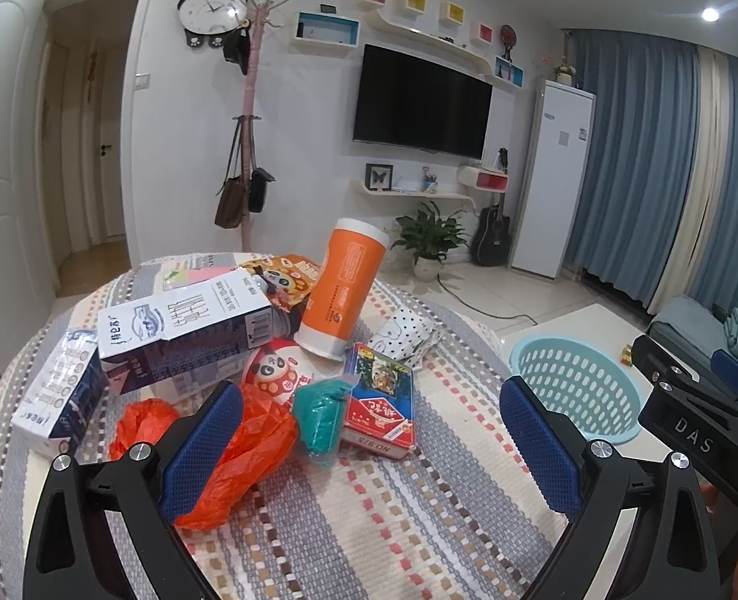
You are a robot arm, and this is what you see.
> The round panda-print packet at <278, 371> and the teal crumpled wrapper at <320, 413>: which is further from the camera?
[A] the round panda-print packet [B] the teal crumpled wrapper
A
> From where this photo was taken, how far away is the striped-cloth counter at <373, 550>?
[A] 11.1 inches [B] 6.1 inches
B
> How far away does the orange cylindrical container at <344, 292> sit from the point where this was shot?
[A] 10.2 inches [B] 5.9 inches
A
> Between point <318, 480> and the panda snack bag at <289, 282>, what's the distance?
[A] 8.0 inches [B] 14.9 inches
A
> How far back from the lens is the crumpled orange plastic bag at <252, 450>?
[A] 1.3 inches [B] 3.7 inches [C] 6.3 inches [D] 2.1 inches
C
